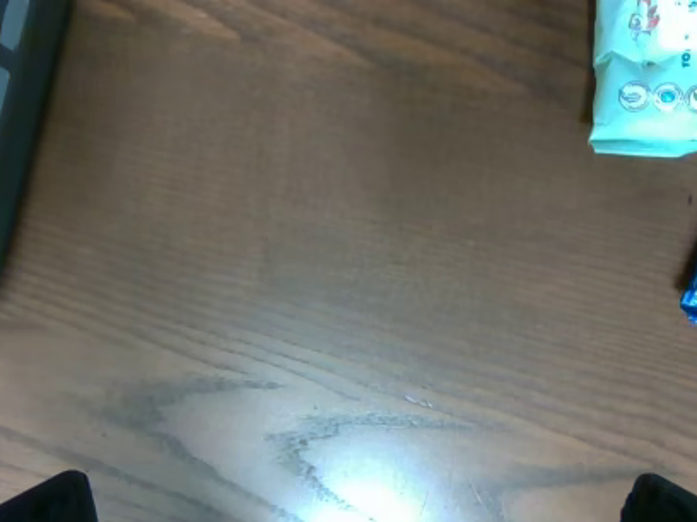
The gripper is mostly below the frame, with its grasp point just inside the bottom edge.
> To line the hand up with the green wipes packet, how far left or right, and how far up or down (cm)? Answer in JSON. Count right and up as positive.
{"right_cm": 15.2, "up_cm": 6.8}
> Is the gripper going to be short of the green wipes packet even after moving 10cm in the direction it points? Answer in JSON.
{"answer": true}
